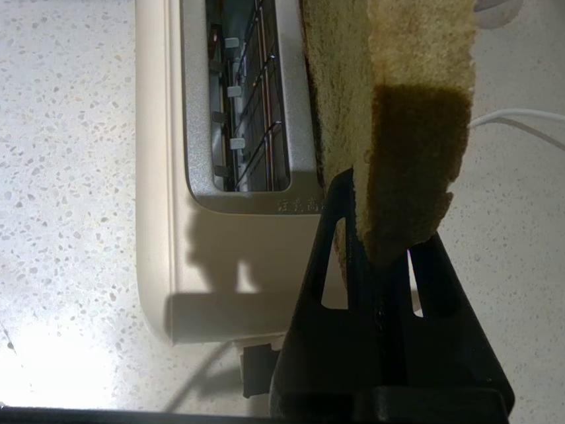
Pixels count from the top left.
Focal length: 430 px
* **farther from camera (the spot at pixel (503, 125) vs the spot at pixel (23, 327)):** The spot at pixel (503, 125)
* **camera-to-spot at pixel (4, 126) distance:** 28.8 centimeters
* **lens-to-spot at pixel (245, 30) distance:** 22.9 centimeters
